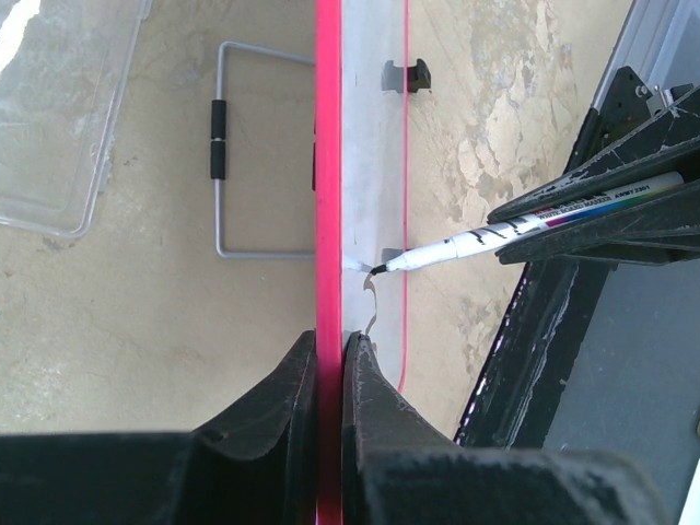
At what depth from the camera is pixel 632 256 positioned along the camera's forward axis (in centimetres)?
19.7

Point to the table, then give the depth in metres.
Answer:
(53,328), 0.294 metres

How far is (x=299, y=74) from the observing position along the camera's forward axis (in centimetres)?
36.2

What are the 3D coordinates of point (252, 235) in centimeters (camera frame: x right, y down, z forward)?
(-7.2, -2.0, 34.9)

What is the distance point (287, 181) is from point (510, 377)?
0.973 feet

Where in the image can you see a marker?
(458, 245)

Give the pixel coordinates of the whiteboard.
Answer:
(372, 153)

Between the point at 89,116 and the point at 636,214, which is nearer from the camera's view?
the point at 636,214

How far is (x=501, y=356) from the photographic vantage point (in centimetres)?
46.4

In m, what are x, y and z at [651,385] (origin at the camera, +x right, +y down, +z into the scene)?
(0.380, 0.155, 0.576)

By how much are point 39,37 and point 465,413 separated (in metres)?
0.44

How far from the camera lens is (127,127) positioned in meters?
0.31

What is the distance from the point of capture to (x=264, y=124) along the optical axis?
13.79 inches

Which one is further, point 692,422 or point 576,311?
point 692,422

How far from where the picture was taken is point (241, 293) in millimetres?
346

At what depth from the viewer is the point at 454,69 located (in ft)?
1.41

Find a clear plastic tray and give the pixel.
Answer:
[10, 120]

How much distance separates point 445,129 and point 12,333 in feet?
1.19

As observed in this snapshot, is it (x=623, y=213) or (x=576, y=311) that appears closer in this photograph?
(x=623, y=213)

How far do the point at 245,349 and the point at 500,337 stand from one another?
0.26 metres

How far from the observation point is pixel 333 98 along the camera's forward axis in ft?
0.37
